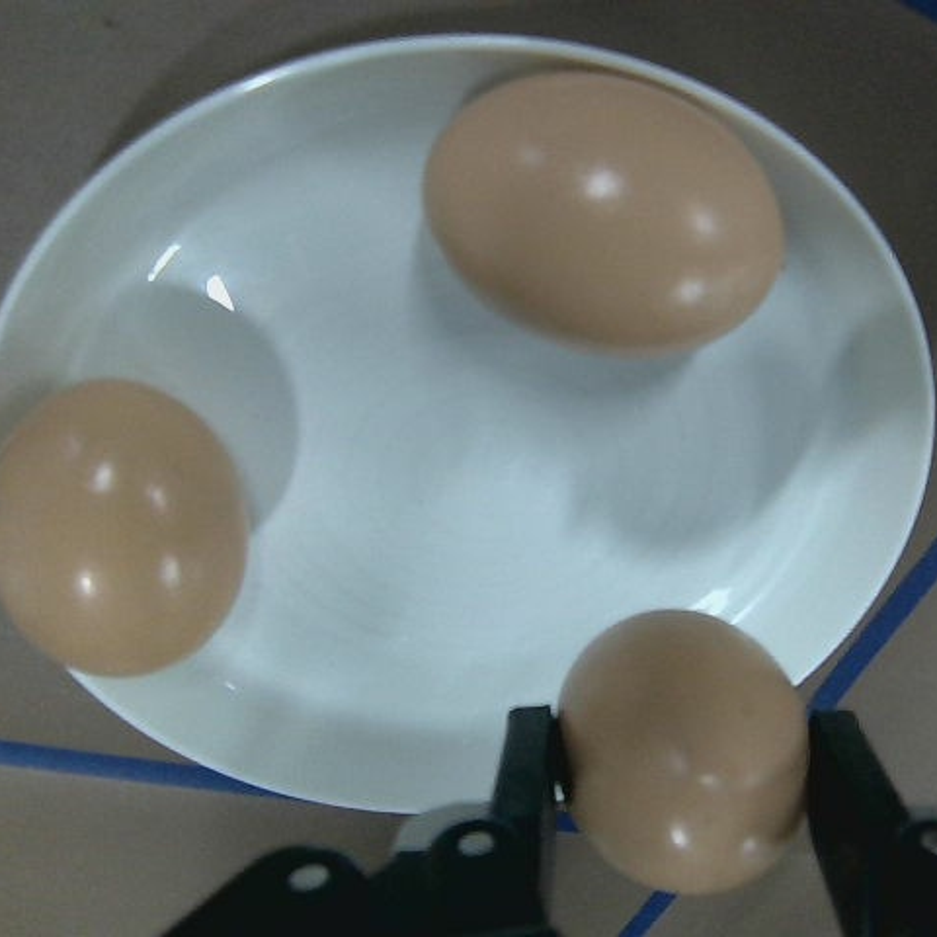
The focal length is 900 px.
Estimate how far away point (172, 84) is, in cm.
14.7
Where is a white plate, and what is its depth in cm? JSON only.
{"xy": [477, 492], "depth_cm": 19.6}
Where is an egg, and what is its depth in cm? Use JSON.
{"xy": [116, 526], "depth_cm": 15.2}
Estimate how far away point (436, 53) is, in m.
0.136
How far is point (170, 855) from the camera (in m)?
0.258
